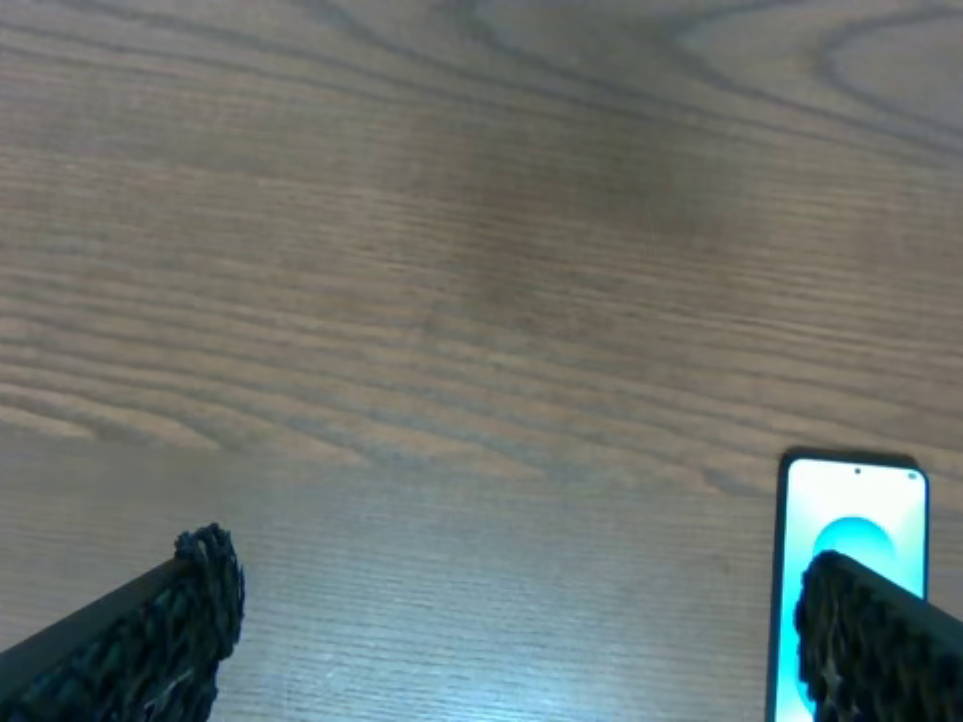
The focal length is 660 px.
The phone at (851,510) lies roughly 28.7 cm from the fingertips.
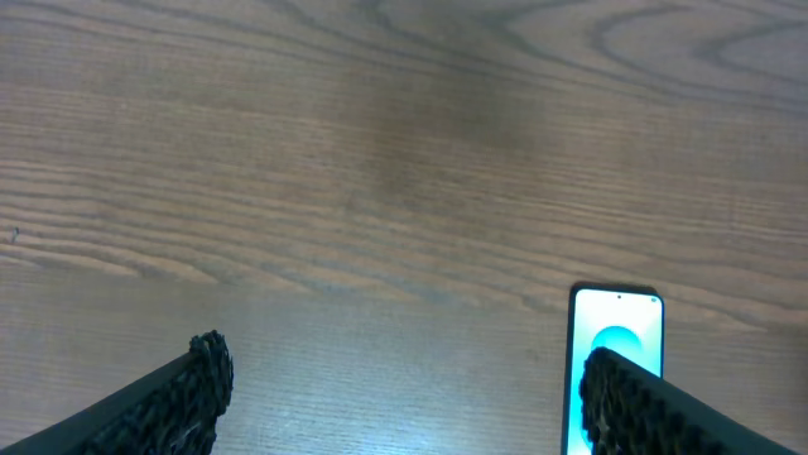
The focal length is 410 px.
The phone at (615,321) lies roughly 28.7 cm from the fingertips.
